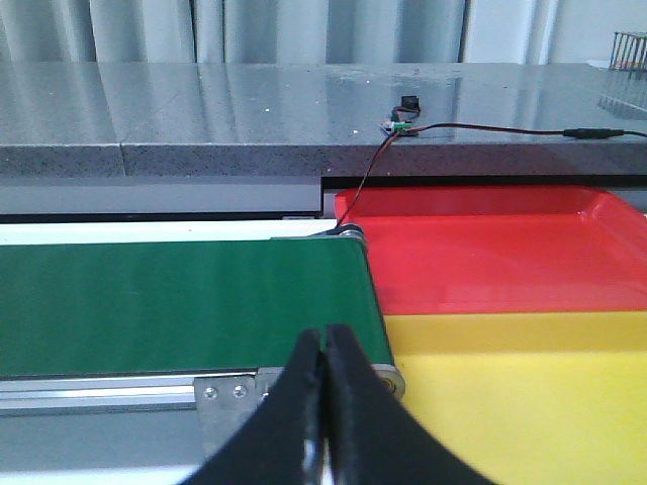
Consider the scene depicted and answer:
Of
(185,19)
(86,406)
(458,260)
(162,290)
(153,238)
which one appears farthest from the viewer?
(185,19)

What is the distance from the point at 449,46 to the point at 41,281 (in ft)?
3.41

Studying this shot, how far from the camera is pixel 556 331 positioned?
0.38 m

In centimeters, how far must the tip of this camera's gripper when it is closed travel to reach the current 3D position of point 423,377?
26.4

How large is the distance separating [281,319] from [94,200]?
37.6 centimetres

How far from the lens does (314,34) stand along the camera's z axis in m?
1.12

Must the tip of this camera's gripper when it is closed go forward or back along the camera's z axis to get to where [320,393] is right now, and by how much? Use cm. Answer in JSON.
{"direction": "back", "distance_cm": 3.0}

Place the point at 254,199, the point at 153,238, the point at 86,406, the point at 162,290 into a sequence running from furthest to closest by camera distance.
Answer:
the point at 254,199
the point at 153,238
the point at 162,290
the point at 86,406

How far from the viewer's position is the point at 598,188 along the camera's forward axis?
0.59 meters

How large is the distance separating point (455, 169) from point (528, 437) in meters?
0.32

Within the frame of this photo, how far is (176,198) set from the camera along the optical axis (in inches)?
23.17

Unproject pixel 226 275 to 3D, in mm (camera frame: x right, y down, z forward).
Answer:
(-66, 32, 355)

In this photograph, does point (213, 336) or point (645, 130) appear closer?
point (213, 336)

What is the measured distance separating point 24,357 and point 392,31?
1.04 m

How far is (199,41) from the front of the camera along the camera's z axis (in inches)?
43.30

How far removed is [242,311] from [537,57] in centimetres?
106.6

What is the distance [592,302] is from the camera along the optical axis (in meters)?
0.45

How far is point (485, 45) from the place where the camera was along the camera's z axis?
3.700 feet

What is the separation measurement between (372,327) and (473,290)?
19.8 centimetres

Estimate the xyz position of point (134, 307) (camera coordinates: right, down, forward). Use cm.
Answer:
(-11.9, 4.9, 32.2)

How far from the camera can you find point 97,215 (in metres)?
0.60

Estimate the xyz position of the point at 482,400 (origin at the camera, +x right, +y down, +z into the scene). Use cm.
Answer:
(11.0, 11.5, 34.1)

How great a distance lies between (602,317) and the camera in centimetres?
37.7

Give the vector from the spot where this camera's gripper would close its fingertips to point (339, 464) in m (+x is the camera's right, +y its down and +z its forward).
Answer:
(0.000, 0.004, -0.039)

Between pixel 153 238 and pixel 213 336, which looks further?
pixel 153 238

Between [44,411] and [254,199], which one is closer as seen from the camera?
[44,411]

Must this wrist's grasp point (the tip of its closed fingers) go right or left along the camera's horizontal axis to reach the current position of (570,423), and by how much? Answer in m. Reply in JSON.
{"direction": "right", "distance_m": 0.158}
